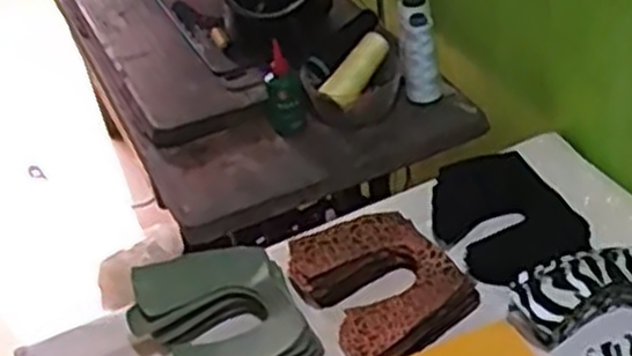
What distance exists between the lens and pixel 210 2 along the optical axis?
1405 millimetres

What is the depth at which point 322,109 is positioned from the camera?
1.107 metres

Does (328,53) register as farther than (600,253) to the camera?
Yes

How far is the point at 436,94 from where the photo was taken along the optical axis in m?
1.137

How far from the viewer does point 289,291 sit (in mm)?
839

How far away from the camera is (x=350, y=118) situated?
1108 millimetres

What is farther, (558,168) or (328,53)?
(328,53)

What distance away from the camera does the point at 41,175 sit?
2612 millimetres

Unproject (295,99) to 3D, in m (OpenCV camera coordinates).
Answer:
(-0.024, -0.095, 1.091)

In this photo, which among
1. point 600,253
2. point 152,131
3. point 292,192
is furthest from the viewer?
point 152,131

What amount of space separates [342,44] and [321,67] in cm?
3.9

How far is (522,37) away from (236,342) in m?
0.529

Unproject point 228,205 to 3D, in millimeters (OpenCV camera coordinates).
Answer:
(-101, 32, 1053)

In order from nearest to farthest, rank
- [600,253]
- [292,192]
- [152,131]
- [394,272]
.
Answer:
[600,253] < [394,272] < [292,192] < [152,131]

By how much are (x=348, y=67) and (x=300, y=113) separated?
0.083 m

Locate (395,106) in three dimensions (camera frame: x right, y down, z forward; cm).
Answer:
(10.0, -8.9, 111.0)

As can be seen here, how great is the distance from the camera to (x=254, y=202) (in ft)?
3.462

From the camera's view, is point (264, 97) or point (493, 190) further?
point (264, 97)

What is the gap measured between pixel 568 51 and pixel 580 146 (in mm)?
117

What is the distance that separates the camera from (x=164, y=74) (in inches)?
50.10

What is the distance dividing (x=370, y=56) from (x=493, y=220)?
31.6 centimetres

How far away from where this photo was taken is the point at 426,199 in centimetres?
93.2

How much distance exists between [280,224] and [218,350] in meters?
0.274
